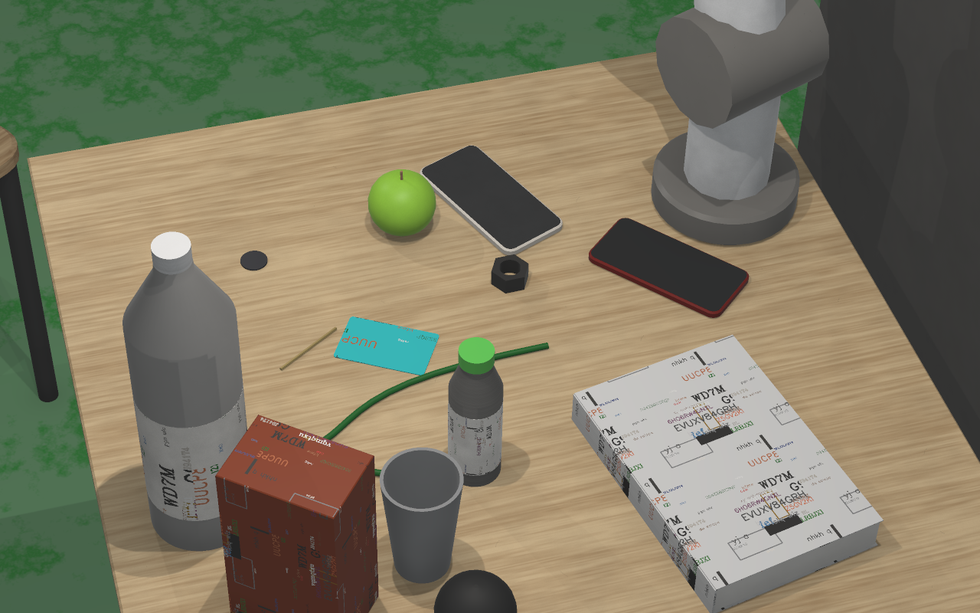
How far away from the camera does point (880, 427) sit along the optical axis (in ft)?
6.302

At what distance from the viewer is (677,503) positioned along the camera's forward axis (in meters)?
1.811

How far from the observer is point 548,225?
208.6 cm

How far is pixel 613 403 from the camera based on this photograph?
1.890 m

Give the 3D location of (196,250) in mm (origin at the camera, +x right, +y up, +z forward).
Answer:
(-280, 54, 2065)

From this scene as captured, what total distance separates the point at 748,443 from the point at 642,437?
9.1cm

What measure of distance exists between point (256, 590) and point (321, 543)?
0.361 feet

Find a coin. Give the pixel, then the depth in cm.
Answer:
[253,260], 205.3 cm

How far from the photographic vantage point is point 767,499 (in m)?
1.815

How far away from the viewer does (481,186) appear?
2124 millimetres

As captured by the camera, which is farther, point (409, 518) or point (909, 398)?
point (909, 398)

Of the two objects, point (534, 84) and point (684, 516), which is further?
point (534, 84)

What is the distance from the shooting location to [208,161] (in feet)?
7.072

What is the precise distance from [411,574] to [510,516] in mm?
110

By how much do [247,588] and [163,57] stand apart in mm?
1985

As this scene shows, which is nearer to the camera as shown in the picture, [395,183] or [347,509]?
[347,509]

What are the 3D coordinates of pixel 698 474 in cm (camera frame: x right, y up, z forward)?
(17.7, -14.3, 183.4)

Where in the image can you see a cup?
(422, 529)

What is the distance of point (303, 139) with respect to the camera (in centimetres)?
218.1
